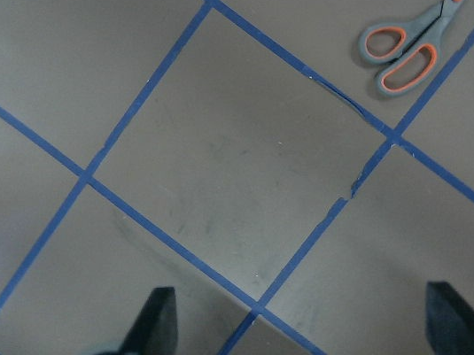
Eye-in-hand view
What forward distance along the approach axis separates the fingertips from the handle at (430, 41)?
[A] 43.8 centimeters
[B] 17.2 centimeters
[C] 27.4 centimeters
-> C
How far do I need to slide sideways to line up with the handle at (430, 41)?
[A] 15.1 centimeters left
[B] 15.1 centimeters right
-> B
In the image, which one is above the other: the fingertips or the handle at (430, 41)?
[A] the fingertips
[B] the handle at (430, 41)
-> B
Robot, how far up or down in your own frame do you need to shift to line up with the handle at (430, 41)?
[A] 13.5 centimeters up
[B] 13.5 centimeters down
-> A
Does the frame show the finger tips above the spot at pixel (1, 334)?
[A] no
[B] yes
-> B
